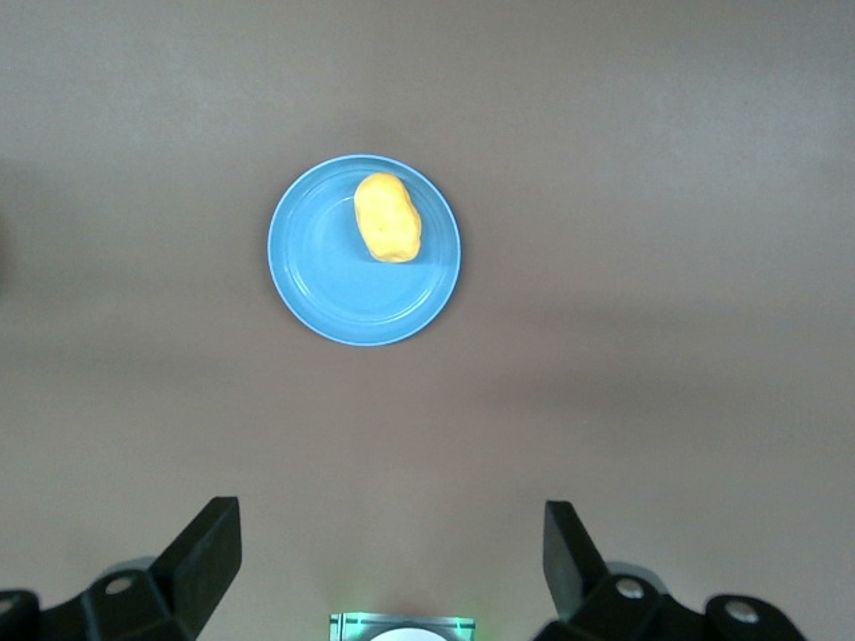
> Check whether the width of the plate located at (357, 299) is under 50 cm. True or false?
True.
> What's the distance to the plate located at (357, 299) from the camera position (cm)?
56.2 cm.
